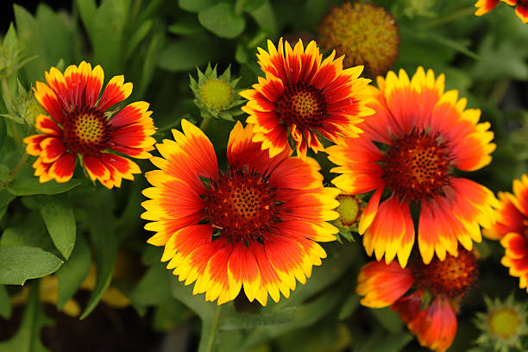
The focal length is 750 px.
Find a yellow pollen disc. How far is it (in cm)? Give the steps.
Location: (216, 94)
Edge pixels: (200, 89), (232, 99)
Apparent size = sqrt((232 - 200)^2 + (99 - 89)^2) = 34 px
Actual size: about 1.1 cm
Distance from the camera = focal length * actual size / apparent size = 750 * 1.1 / 34 = 24.3 cm
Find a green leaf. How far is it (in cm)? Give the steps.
Location: (102, 253)
Edge pixels: (87, 316), (103, 198)
Apparent size = sqrt((103 - 87)^2 + (316 - 198)^2) = 119 px
Actual size: about 4.8 cm
Distance from the camera = focal length * actual size / apparent size = 750 * 4.8 / 119 = 30.3 cm
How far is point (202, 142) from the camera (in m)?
0.263
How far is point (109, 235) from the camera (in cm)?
30.4
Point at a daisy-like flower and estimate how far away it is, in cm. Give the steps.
Location: (417, 169)
Edge pixels: (418, 67), (425, 262)
Apparent size = sqrt((425 - 418)^2 + (262 - 67)^2) = 195 px
Actual size: about 7.6 cm
Distance from the camera = focal length * actual size / apparent size = 750 * 7.6 / 195 = 29.2 cm
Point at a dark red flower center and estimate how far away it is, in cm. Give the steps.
Location: (242, 205)
Edge pixels: (211, 181), (268, 231)
Apparent size = sqrt((268 - 211)^2 + (231 - 181)^2) = 76 px
Actual size: about 2.7 cm
Distance from the camera = focal length * actual size / apparent size = 750 * 2.7 / 76 = 26.6 cm
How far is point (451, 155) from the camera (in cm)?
30.1
